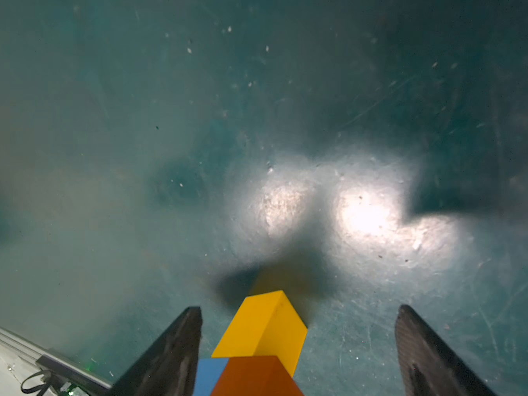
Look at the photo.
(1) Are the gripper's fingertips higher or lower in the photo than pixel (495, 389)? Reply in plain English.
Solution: In the photo, the gripper's fingertips appear higher than pixel (495, 389).
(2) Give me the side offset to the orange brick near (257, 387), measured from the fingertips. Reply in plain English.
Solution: The left/right gap between the gripper fingers and the orange brick near (257, 387) measures 0.015 m to the left.
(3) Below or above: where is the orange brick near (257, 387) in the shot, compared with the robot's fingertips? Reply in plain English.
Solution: In the shot, the orange brick near (257, 387) is below the robot's fingertips.
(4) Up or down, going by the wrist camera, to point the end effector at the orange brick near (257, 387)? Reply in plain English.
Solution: In the camera picture, the vertical way to aim at the orange brick near (257, 387) is down.
